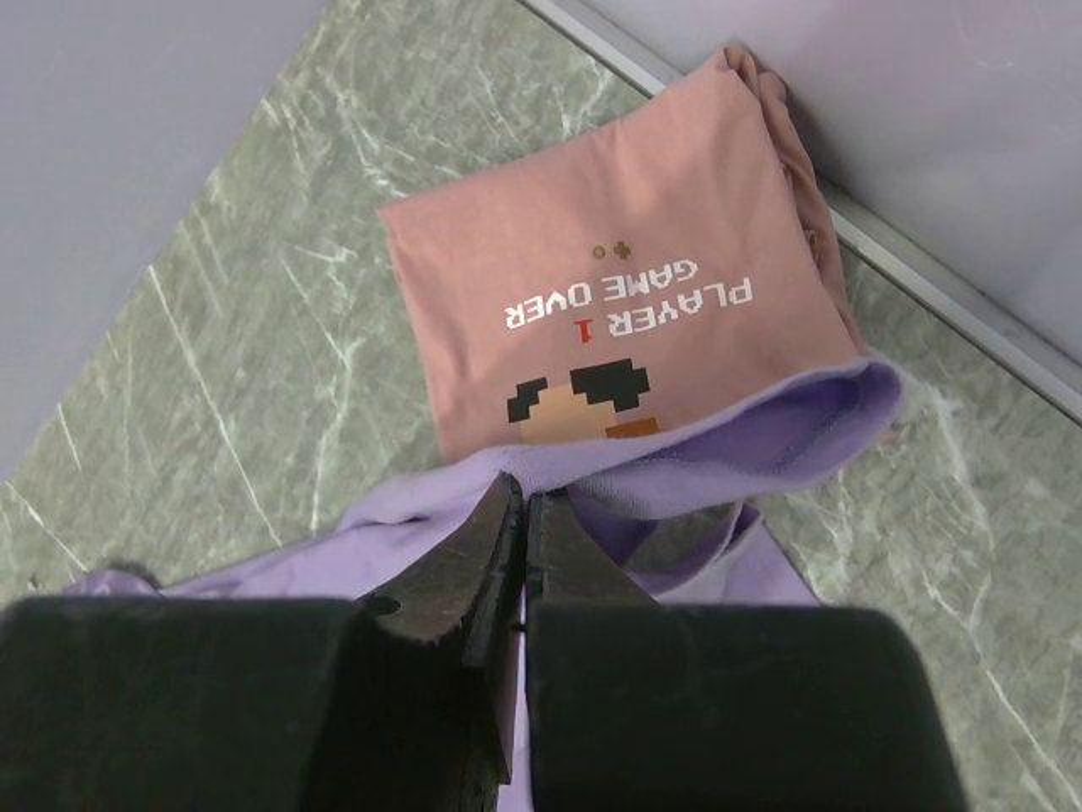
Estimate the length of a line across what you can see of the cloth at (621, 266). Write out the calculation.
Actual size ≈ 23.7 cm
Edges: (418, 338), (820, 197)
Apparent size = √((820 − 418)² + (338 − 197)²) = 426 px
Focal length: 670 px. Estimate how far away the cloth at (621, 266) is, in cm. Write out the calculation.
Distance from the camera = focal length × actual size ÷ apparent size = 670 × 23.7 ÷ 426 = 37.3 cm
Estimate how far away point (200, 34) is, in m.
0.439
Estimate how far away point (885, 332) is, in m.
0.349
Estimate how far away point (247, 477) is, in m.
0.487
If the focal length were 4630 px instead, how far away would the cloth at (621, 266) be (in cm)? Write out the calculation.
Distance from the camera = focal length × actual size ÷ apparent size = 4630 × 23.7 ÷ 426 = 257.6 cm
